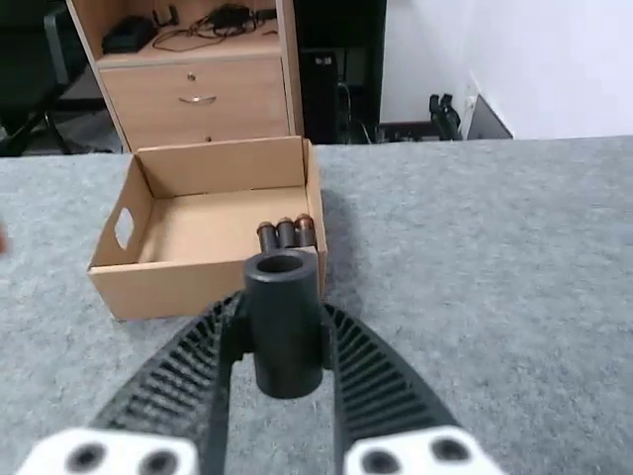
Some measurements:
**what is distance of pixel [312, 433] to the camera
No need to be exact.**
0.31 metres

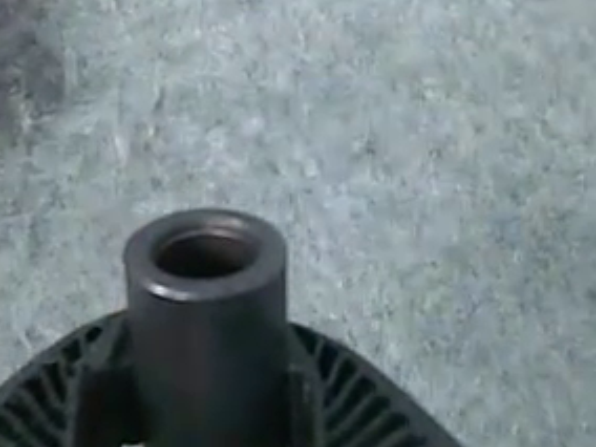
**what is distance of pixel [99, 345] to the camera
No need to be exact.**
0.12 metres

